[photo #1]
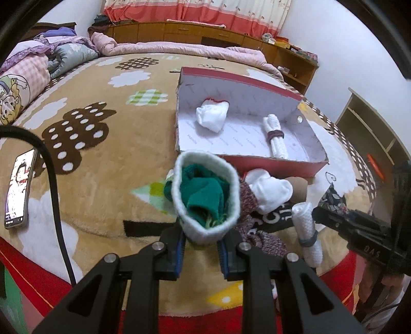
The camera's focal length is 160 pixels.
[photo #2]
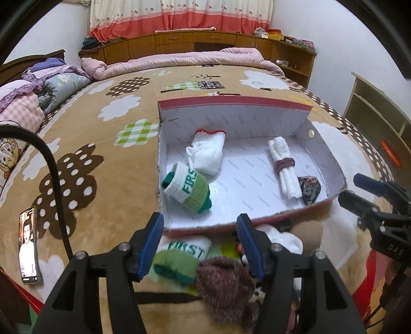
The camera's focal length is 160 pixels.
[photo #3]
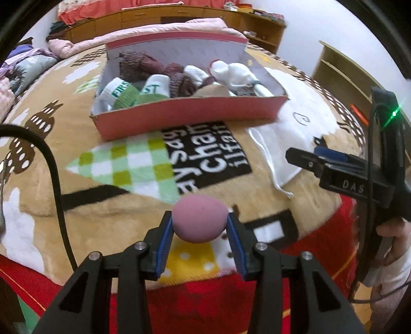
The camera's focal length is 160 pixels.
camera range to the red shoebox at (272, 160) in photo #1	19.4 centimeters
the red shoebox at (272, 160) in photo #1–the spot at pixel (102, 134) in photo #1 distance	28.0 centimeters
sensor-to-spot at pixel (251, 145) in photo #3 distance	19.6 centimeters
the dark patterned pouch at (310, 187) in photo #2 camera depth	18.6 centimeters
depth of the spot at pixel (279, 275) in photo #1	6.0 centimeters
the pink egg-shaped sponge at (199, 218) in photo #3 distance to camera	10.3 centimeters
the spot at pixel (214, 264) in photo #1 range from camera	16.3 centimeters
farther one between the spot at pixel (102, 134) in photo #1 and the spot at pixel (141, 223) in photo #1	the spot at pixel (102, 134) in photo #1
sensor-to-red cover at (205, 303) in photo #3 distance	11.7 centimeters
